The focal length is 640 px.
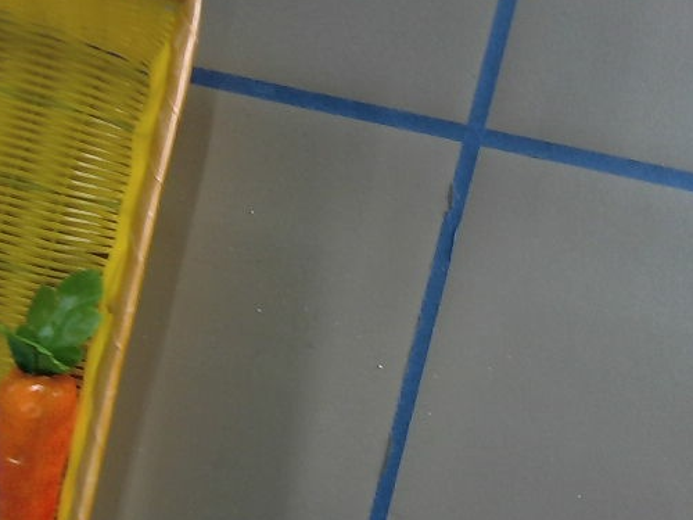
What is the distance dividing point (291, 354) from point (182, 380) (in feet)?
0.219

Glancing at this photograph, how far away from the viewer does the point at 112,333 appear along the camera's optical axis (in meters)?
0.310

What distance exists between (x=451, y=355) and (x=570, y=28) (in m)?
0.192

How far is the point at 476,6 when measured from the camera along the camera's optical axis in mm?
354

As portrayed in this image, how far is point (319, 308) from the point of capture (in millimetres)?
369

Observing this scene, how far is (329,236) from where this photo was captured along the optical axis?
36.6 centimetres

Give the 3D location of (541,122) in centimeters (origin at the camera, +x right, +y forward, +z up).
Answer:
(10.8, 35.5, 7.6)

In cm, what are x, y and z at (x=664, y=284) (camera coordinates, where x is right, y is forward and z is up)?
(17.7, 35.7, -1.4)

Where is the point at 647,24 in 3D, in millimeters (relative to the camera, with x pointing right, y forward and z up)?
(163, 349, 128)

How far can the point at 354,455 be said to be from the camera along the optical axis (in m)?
0.374

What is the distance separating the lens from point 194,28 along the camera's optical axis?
30.2cm

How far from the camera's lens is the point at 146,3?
0.311 m

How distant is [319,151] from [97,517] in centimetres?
25.5

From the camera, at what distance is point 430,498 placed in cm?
37.3

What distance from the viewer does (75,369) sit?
368 millimetres

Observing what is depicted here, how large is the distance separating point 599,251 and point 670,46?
0.117 m

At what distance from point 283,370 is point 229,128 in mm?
143

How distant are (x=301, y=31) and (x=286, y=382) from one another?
0.200 meters
